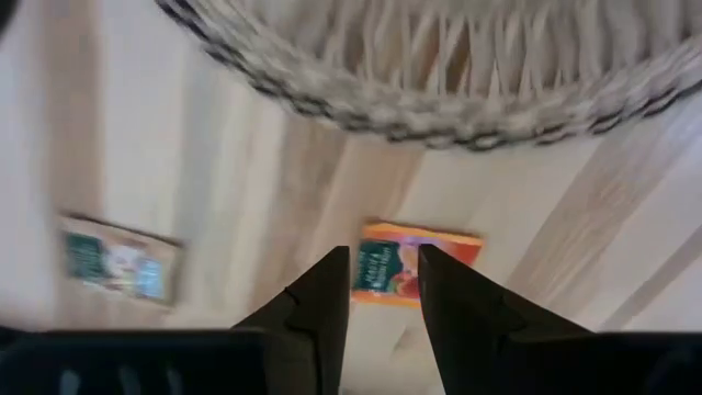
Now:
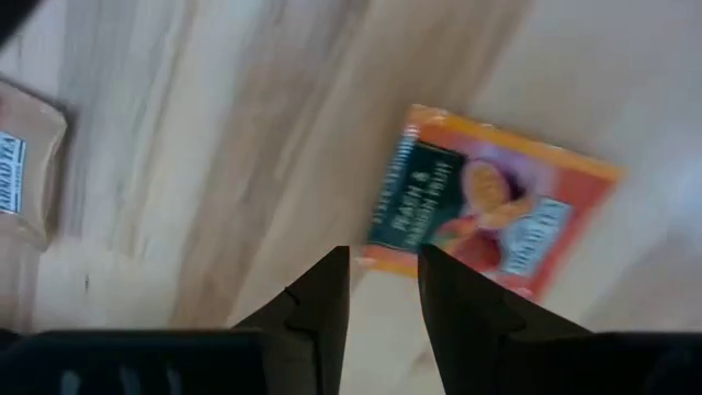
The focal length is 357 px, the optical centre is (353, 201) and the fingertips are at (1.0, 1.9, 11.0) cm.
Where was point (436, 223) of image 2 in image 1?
[389, 276]
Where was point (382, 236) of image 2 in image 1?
[361, 285]
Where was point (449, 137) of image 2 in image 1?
[387, 235]
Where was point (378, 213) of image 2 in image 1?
[357, 275]
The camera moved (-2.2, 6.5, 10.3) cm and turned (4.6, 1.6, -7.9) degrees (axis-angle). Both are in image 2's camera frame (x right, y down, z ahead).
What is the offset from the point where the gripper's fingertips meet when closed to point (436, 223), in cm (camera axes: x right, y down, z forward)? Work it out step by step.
Match in image 1: (389, 276)
Lens distortion: small
Without the rotation = (389, 276) rotated by (-4.6, -1.6, 7.9) degrees = (367, 310)
Parallax in y = 310 - 223 = 87 px
Pixels from centre = 310 - 201 = 109 px
Depth = (focal length * move down - pixels from centre * move ahead) / parallax = (357 * 6.5 - 109 * 10.3) / 87 = (2320.5 - 1122.7) / 87 = 1197.8 / 87 = 13.8 cm
Right of the camera = (x - centre x) * depth / focal length = (436 - 353) * 13.8 / 357 = 3.2 cm
Down from the camera = (y - centre y) * depth / focal length = (223 - 201) * 13.8 / 357 = 0.9 cm
Offset = (right, down, depth) - fingertips = (3.2, 0.9, 13.8) - (1.0, 1.9, 11.0) = (2.2, -1.0, 2.8) cm
Would the fingertips close on that exact spot? no
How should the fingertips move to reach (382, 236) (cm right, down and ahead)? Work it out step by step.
Match in image 1: (361, 285)
Lens distortion: small
Without the rotation = (361, 285) rotated by (-4.6, -1.6, 7.9) degrees = (337, 315)
Parallax in y = 315 - 236 = 79 px
Pixels from centre = 315 - 201 = 114 px
Depth = (focal length * move down - pixels from centre * move ahead) / parallax = (357 * 6.5 - 114 * 10.3) / 79 = (2320.5 - 1174.2) / 79 = 1146.3 / 79 = 14.5 cm
Right of the camera = (x - centre x) * depth / focal length = (382 - 353) * 14.5 / 357 = 1.2 cm
Down from the camera = (y - centre y) * depth / focal length = (236 - 201) * 14.5 / 357 = 1.4 cm
Offset = (right, down, depth) - fingertips = (1.2, 1.4, 14.5) - (1.0, 1.9, 11.0) = (0.2, -0.5, 3.5) cm
Would the fingertips close on that exact spot? no
